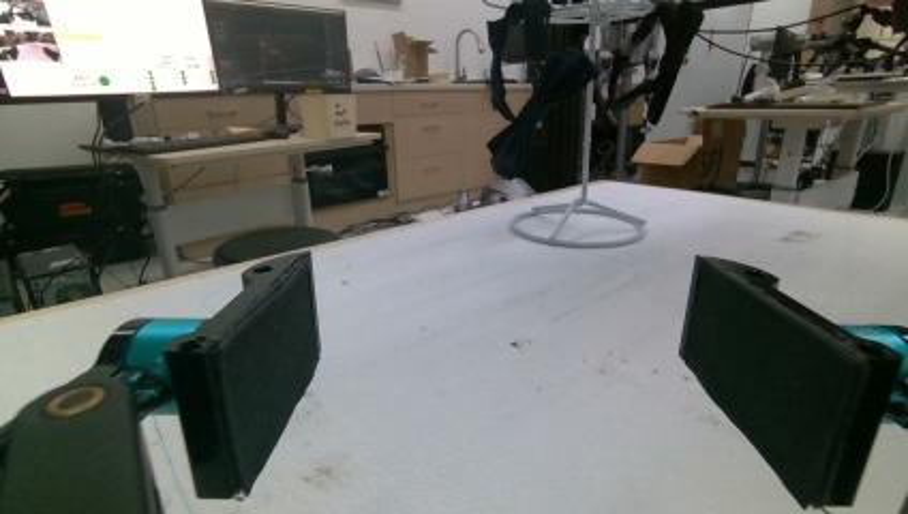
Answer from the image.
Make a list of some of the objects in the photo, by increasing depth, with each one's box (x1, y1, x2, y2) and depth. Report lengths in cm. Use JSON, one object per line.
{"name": "white desk", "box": [0, 182, 908, 514], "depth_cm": 24.5}
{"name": "black stool", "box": [212, 227, 338, 268], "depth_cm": 120.2}
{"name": "computer monitor", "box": [0, 0, 218, 103], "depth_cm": 123.9}
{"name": "black keyboard", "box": [101, 133, 268, 154], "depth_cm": 140.3}
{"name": "cardboard box", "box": [300, 94, 358, 139], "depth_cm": 155.7}
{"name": "white desk", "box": [696, 103, 908, 208], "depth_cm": 163.1}
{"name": "white desk", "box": [120, 133, 379, 276], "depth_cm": 166.1}
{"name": "computer monitor", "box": [206, 0, 351, 94], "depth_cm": 172.8}
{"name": "cardboard box", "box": [632, 120, 745, 191], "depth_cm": 219.2}
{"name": "wooden drawer cabinet", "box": [135, 94, 274, 137], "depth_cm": 222.5}
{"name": "wooden drawer cabinet", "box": [394, 92, 465, 116], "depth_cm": 286.7}
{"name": "wooden drawer cabinet", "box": [394, 116, 465, 158], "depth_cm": 296.4}
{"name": "cardboard box", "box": [392, 32, 437, 79], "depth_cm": 298.5}
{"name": "wooden drawer cabinet", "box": [396, 154, 463, 201], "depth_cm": 316.8}

